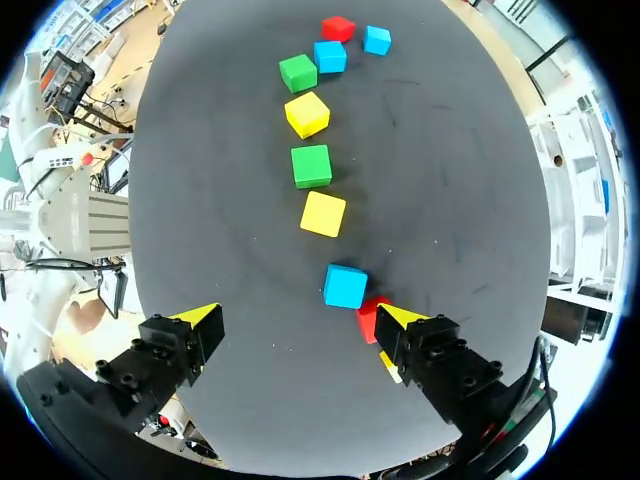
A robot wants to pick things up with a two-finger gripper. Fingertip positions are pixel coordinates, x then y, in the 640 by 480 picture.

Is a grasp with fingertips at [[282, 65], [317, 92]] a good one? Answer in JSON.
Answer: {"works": true}

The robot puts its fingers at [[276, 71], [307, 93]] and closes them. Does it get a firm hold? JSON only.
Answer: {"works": true}

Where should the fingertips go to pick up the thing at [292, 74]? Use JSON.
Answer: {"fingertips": [[276, 86], [320, 71]]}

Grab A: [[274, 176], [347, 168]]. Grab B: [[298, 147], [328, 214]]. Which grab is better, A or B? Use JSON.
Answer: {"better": "A", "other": "blocked"}

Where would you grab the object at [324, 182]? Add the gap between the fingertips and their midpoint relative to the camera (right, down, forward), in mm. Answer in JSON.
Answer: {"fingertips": [[283, 175], [339, 167]], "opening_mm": 52, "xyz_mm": [4, -56, 185]}

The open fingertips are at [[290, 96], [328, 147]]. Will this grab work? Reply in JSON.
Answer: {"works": true}

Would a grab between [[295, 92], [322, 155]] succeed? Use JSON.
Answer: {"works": false, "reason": "blocked"}

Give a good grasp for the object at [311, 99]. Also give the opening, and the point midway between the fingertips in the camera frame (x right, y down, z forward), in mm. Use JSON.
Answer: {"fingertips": [[268, 115], [348, 128]], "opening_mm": 81, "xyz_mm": [0, -110, 185]}

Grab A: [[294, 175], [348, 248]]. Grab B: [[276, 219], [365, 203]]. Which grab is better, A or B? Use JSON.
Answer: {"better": "B", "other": "blocked"}

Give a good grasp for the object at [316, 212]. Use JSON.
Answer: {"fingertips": [[293, 226], [352, 210]]}

